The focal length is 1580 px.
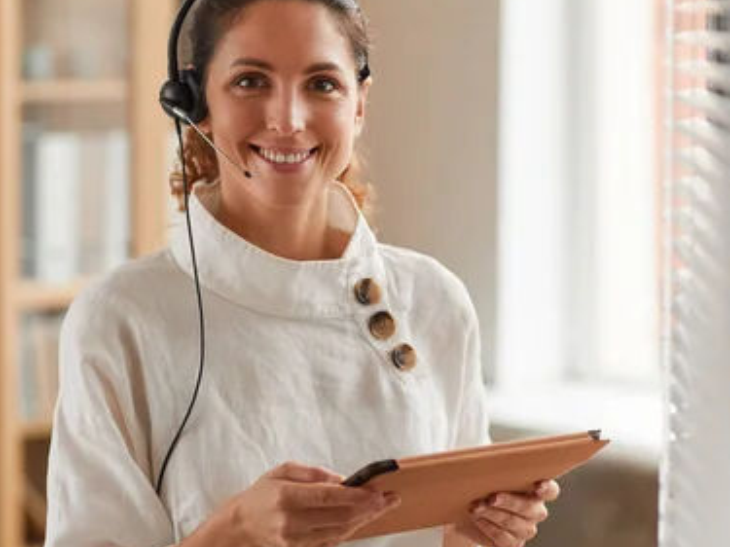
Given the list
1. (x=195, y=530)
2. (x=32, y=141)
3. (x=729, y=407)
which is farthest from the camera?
(x=32, y=141)

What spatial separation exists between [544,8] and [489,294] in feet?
1.98

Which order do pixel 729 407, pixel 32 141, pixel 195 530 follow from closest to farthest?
pixel 729 407
pixel 195 530
pixel 32 141

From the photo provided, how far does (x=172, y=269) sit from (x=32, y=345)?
199 centimetres

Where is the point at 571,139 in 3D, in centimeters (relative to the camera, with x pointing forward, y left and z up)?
(340, -44, 29)

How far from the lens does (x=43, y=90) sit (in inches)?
128

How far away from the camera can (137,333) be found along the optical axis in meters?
1.29

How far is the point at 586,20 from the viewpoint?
11.0ft

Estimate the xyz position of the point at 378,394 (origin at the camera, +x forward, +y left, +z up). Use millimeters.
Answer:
(1346, -12, -103)

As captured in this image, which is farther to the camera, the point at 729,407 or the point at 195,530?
the point at 195,530

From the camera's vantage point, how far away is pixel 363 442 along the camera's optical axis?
1326mm

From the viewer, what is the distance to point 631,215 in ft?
11.2

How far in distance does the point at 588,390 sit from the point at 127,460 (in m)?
2.15

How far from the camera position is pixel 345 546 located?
4.30 ft

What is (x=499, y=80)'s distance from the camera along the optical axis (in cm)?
317

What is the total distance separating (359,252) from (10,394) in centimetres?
196

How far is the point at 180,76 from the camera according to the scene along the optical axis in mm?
1364

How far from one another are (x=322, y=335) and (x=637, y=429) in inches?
62.6

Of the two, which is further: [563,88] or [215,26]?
[563,88]

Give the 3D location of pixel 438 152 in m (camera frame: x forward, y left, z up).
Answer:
(3.28, -0.15, 0.25)

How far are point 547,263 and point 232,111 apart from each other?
6.90ft

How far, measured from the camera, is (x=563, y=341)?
11.2 ft
